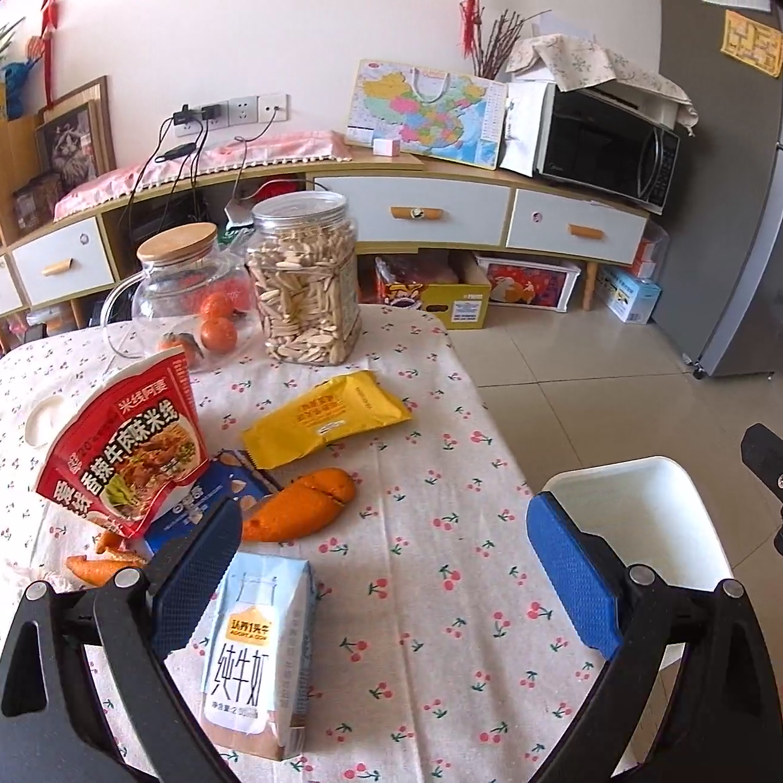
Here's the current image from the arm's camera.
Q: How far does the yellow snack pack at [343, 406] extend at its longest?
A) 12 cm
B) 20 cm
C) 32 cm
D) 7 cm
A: A
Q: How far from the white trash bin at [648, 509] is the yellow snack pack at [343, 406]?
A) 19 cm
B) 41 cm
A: B
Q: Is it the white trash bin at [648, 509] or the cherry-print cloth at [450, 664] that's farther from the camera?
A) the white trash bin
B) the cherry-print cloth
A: A
